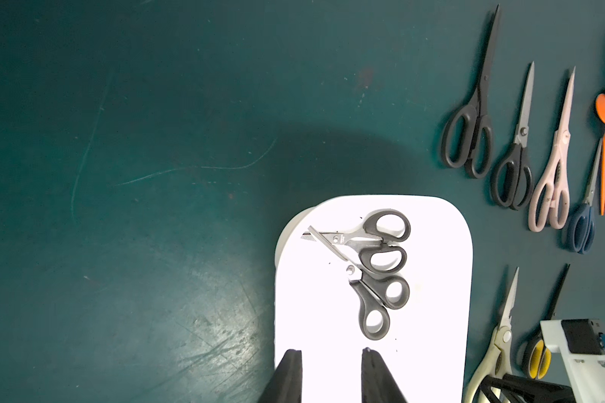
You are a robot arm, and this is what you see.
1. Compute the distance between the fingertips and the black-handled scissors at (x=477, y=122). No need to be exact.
Distance is 28 centimeters.
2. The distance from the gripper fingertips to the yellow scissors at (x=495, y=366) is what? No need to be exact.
Distance is 34 centimeters.
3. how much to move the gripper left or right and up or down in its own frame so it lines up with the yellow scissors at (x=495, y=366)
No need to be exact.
Move the gripper 21 centimeters right and 22 centimeters down.
